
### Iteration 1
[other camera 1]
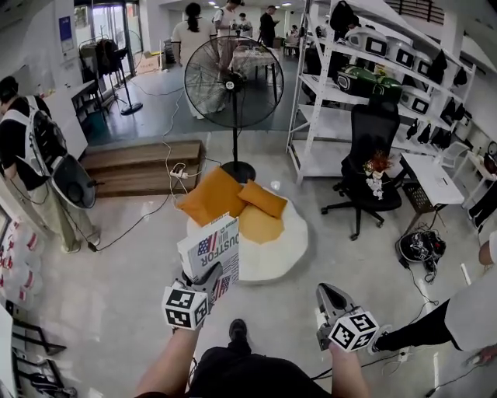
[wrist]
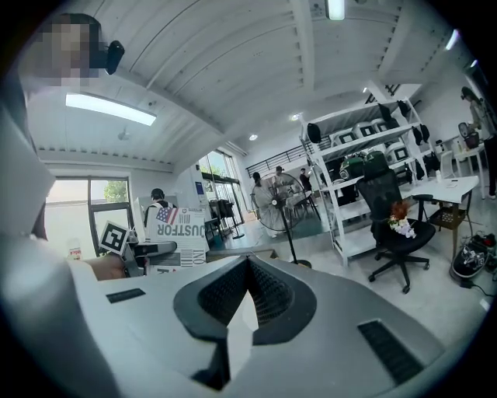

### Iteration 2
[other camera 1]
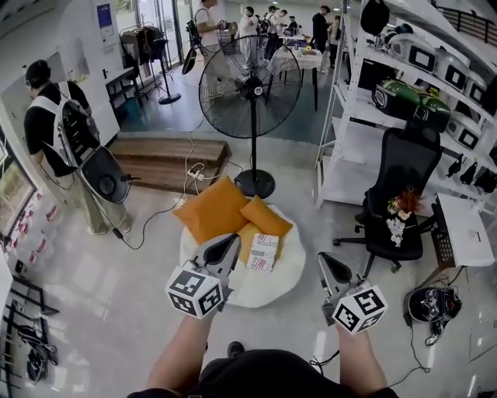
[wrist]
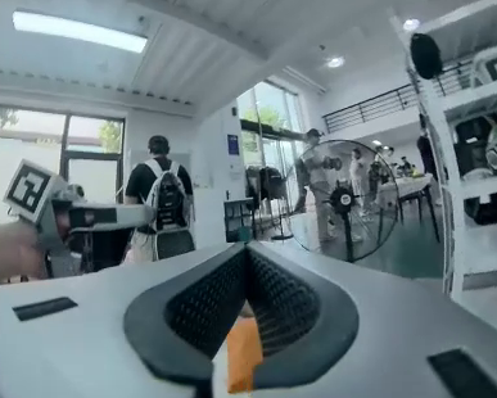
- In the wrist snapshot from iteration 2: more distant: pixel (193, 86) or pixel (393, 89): Pixel (393, 89)
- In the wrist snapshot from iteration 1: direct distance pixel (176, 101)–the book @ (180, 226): 191 cm
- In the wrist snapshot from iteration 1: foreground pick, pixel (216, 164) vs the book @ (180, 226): The book @ (180, 226)
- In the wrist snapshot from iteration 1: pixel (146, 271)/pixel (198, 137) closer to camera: Pixel (146, 271)
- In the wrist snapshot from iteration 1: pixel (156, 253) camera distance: 23 cm
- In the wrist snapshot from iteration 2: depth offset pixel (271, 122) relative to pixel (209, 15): 416 cm
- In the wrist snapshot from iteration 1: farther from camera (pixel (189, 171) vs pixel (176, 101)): Pixel (189, 171)
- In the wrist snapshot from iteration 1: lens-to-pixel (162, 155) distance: 251 cm
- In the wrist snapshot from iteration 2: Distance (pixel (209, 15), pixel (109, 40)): 101 cm
